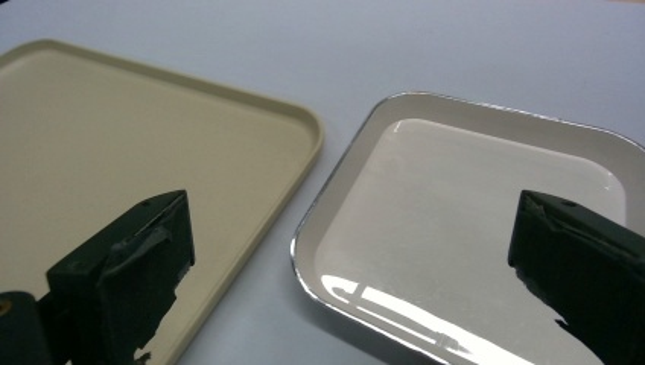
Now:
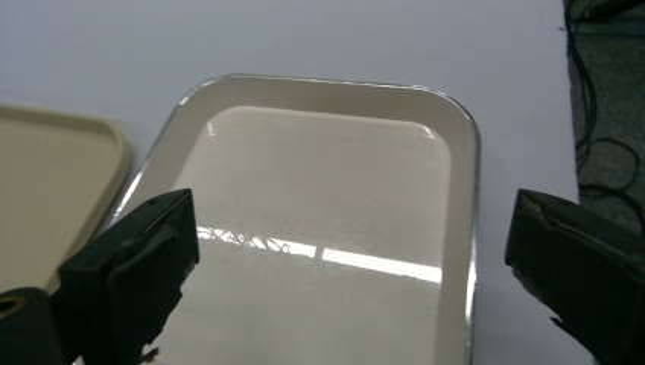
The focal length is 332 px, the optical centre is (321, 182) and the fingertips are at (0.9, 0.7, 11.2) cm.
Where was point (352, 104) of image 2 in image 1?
[524, 133]
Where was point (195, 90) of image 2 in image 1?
[387, 101]
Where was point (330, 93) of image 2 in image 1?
[506, 120]
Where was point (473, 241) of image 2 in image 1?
out of view
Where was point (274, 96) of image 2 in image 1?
[449, 115]
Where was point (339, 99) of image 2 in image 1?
[513, 127]
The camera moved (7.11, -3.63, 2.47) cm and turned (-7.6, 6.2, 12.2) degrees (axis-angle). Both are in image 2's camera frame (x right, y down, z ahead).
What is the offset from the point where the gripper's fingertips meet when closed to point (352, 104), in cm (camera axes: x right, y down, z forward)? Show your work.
Same point in image 1: (524, 133)
Lens distortion: small
With the camera's turn undone = (524, 133) rotated by (7.6, -6.2, -12.2) degrees = (465, 53)
Disparity in x = 465 − 352 = 113 px
Pixels from centre = 465 − 321 = 144 px
Depth = (focal length × move right − pixels from centre × move ahead) ÷ disparity = (332 × 7.11 − 144 × 2.47) ÷ 113 = (2360.52 − 355.68) ÷ 113 = 2004.84 ÷ 113 = 17.7 cm
Right of the camera = (x − centre x) × depth ÷ focal length = (352 − 321) × 17.7 ÷ 332 = 1.7 cm
Down from the camera = (y − centre y) × depth ÷ focal length = (104 − 182) × 17.7 ÷ 332 = -4.2 cm
From the fingertips = (right, down, depth) − fingertips = (1.7, -4.2, 17.7) − (0.9, 0.7, 11.2) = (0.8, -4.9, 6.5) cm
Between the fingers? no
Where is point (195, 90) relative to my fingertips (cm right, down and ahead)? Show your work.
Same point in image 1: (387, 101)
Lens distortion: small
With the camera's turn undone = (387, 101) rotated by (7.6, -6.2, -12.2) degrees = (329, 45)
Disparity in x = 329 − 195 = 134 px
Pixels from centre = 329 − 321 = 8 px
Depth = (focal length × move right − pixels from centre × move ahead) ÷ disparity = (332 × 7.11 − 8 × 2.47) ÷ 134 = (2360.52 − 19.76) ÷ 134 = 2340.76 ÷ 134 = 17.5 cm
Right of the camera = (x − centre x) × depth ÷ focal length = (195 − 321) × 17.5 ÷ 332 = -6.6 cm
Down from the camera = (y − centre y) × depth ÷ focal length = (90 − 182) × 17.5 ÷ 332 = -4.8 cm
From the fingertips = (right, down, depth) − fingertips = (-6.6, -4.8, 17.5) − (0.9, 0.7, 11.2) = (-7.5, -5.5, 6.3) cm
Between the fingers? no
